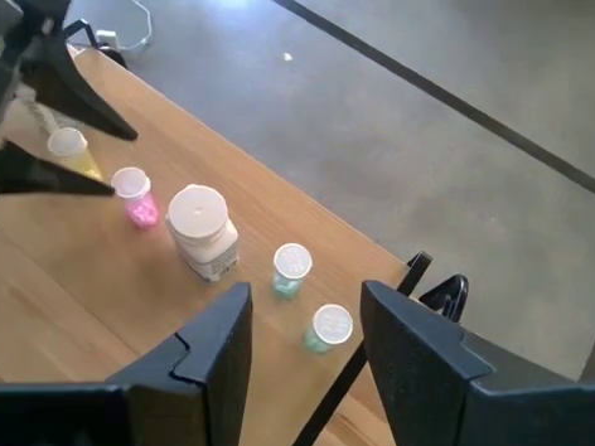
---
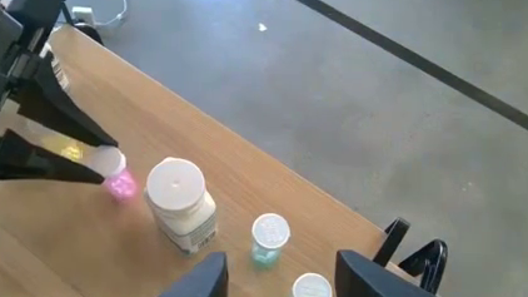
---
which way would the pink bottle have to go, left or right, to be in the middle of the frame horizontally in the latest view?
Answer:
right
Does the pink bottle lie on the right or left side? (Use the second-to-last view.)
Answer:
left
